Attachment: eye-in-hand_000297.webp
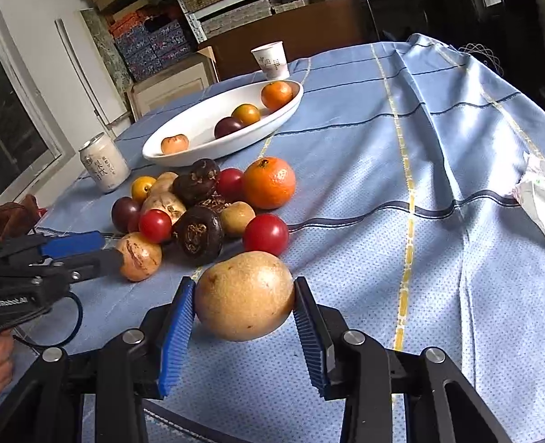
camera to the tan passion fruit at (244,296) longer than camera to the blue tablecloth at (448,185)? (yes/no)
No.
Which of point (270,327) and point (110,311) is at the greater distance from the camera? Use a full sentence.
In this photo, of point (270,327) and point (110,311), the more distant one is point (110,311).
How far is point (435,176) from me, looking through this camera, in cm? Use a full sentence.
Judging by eye, point (435,176) is 19.8 centimetres from the camera.
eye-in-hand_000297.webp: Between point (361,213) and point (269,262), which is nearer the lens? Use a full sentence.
When point (269,262) and point (361,213) are compared by distance to the camera, the closer is point (269,262).
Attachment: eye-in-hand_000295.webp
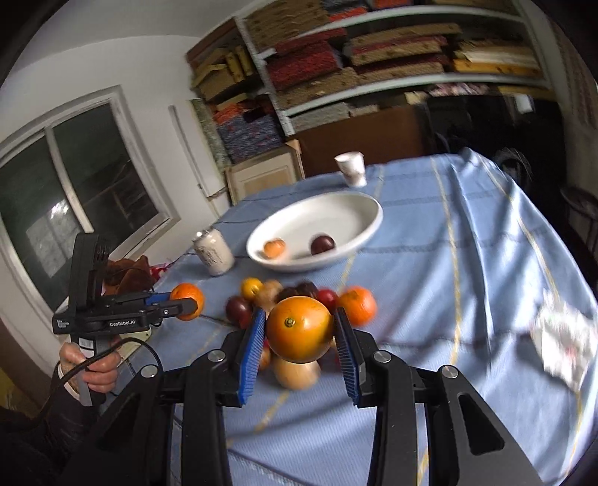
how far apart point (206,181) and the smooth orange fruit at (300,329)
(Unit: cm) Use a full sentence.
The distance from point (206,181) to the smooth orange fruit at (300,329) is 178.9 centimetres.
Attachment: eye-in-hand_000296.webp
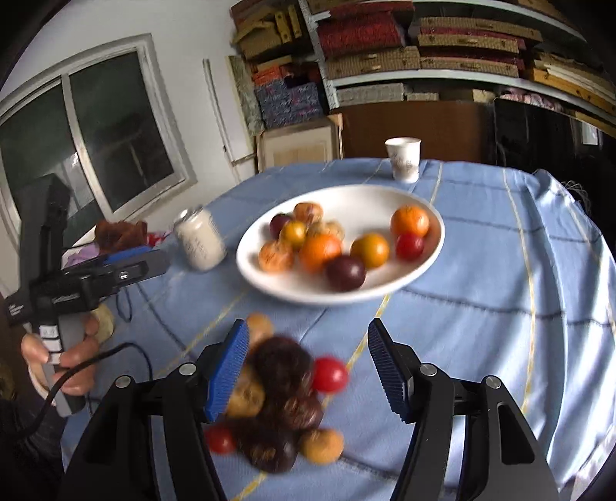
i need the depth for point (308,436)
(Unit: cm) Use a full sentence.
The scene depth at point (308,436) is 11.9 centimetres.
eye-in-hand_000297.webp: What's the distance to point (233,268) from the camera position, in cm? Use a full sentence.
Point (233,268) appears at a camera distance of 11.4 centimetres.
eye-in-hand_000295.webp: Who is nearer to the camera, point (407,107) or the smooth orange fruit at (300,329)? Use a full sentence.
Between point (407,107) and the smooth orange fruit at (300,329), the lens is nearest to the smooth orange fruit at (300,329).
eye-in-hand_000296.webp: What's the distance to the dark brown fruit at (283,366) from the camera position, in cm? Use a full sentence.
From the lens, the dark brown fruit at (283,366) is about 14.7 centimetres away.
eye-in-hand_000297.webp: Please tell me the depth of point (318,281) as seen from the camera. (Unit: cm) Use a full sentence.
The camera sees point (318,281) at a depth of 16.0 centimetres.
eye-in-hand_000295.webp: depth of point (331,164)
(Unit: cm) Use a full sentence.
The distance between the lens and point (331,164) is 140.7 centimetres.
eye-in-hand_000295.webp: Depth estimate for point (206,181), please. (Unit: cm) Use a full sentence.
The distance between the lens and point (206,181) is 162.2 centimetres.
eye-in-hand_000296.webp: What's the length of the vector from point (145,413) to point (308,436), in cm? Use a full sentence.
The real-world distance between point (145,413) and point (308,436) is approximately 10.2 centimetres.
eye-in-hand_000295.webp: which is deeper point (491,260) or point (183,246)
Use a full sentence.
Of point (491,260) and point (183,246), the camera is farther from point (183,246).
